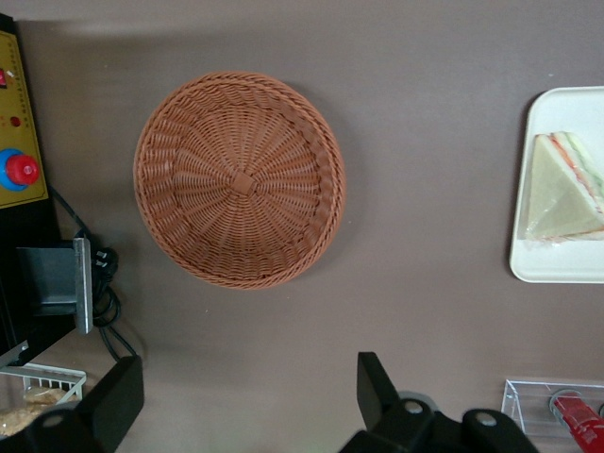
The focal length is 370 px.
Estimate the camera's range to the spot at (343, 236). 551 millimetres
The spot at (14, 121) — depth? 505 millimetres
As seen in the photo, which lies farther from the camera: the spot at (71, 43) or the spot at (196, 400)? the spot at (196, 400)
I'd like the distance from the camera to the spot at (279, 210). 537 millimetres
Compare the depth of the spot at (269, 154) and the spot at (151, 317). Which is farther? the spot at (151, 317)
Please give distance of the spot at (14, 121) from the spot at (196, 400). 529 millimetres
